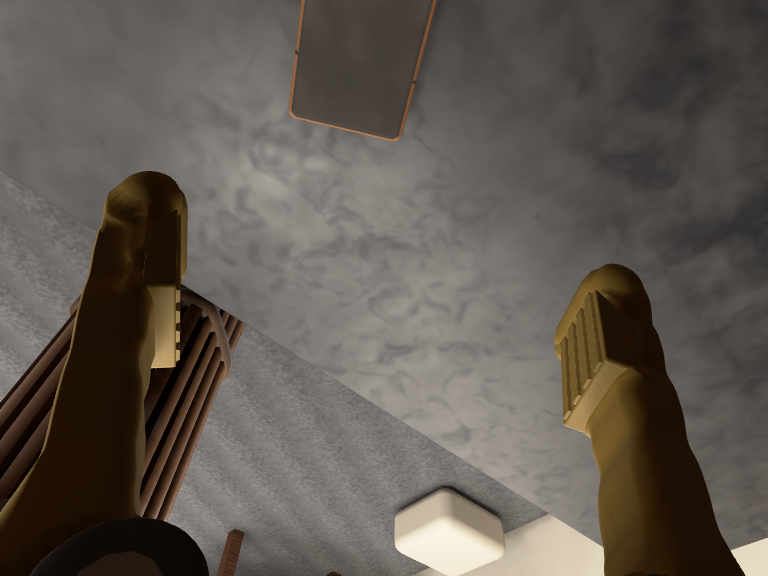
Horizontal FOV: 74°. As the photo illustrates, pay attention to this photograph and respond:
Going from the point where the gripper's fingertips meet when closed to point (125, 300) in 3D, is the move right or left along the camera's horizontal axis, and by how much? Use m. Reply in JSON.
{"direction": "left", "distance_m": 0.045}

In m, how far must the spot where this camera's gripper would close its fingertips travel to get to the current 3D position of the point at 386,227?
0.299

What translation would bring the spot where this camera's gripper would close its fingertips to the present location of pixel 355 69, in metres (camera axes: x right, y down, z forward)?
(-0.019, -0.134, 0.191)

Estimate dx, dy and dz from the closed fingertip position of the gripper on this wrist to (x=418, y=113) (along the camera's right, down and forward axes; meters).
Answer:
(0.024, -0.121, 0.237)

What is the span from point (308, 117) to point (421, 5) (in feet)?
0.328

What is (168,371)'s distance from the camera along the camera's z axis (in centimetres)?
77.0

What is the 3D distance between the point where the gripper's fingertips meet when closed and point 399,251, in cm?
31.1

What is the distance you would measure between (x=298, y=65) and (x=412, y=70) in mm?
73

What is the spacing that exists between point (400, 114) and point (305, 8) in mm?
86

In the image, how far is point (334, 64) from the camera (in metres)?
0.325

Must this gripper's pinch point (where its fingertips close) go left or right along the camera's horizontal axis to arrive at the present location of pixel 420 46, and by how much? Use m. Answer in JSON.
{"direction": "right", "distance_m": 0.022}

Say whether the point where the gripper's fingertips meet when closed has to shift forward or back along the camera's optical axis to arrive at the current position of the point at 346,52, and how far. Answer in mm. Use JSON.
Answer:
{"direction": "forward", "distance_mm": 185}

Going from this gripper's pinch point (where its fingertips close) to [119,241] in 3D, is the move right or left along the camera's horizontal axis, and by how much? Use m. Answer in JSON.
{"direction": "left", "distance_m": 0.053}

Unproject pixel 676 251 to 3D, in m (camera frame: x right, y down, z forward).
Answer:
(0.251, -0.031, 0.438)

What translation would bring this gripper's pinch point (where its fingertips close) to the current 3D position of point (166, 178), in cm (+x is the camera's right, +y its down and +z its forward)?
(-5.0, -1.8, -2.2)

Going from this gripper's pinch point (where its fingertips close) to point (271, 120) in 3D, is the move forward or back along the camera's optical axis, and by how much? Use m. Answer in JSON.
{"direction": "forward", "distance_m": 0.243}

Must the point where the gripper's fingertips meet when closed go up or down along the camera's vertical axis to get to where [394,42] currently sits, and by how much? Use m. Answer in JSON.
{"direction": "up", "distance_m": 0.146}

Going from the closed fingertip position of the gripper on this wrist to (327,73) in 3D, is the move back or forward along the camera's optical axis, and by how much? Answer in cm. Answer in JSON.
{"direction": "forward", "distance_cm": 19.3}

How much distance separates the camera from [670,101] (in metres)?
0.363

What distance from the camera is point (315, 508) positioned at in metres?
2.469
